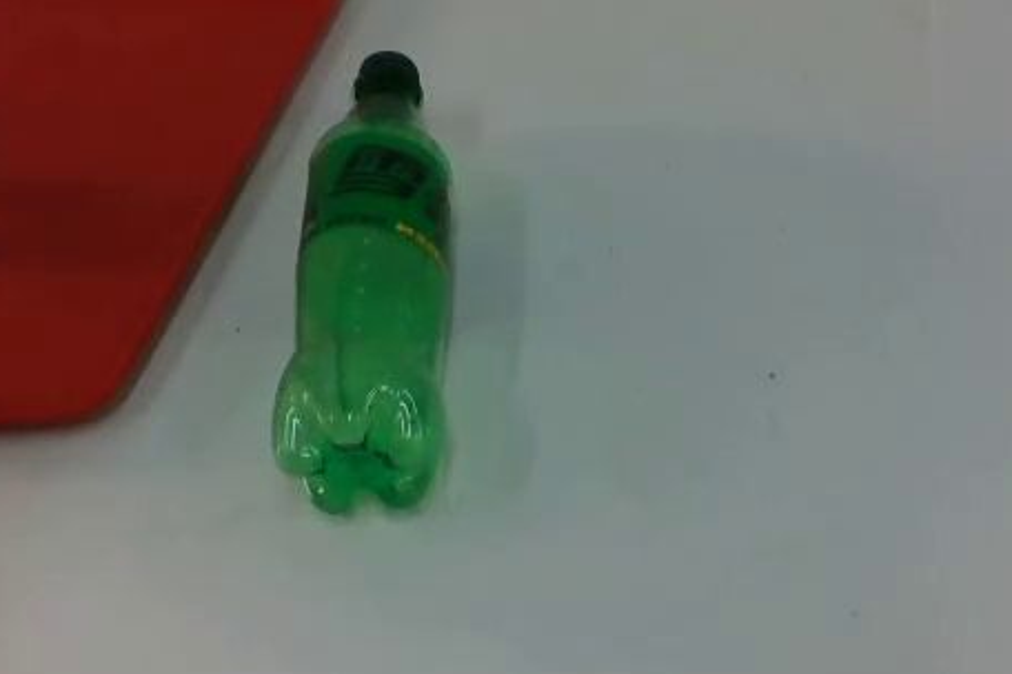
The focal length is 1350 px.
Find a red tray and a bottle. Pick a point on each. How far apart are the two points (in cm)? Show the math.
Red tray: pixel (89, 56), depth: about 69.9 cm
Bottle: pixel (360, 424), depth: about 46.0 cm
Offset in the image plane: about 25.5 cm
Depth offset = 69.9 - 46.0 = 23.9 cm
Distance = sqrt(offset in the image plane^2 + depth offset^2) = sqrt(25.5^2 + 23.9^2) = 34.9 cm
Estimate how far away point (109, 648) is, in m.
0.466
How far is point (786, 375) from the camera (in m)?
0.527
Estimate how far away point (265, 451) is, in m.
0.520
